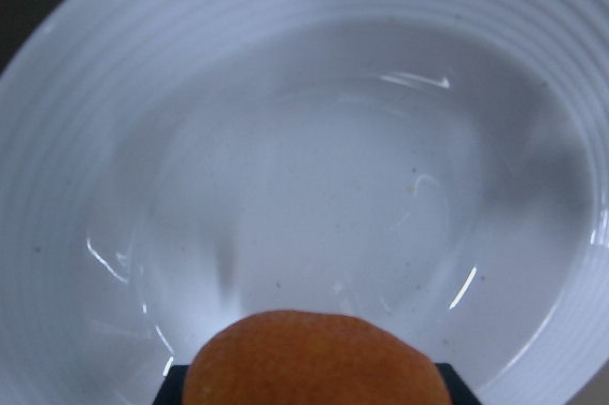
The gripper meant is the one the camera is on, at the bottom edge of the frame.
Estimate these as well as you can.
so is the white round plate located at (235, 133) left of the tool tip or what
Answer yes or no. yes
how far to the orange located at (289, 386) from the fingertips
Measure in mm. 54 mm
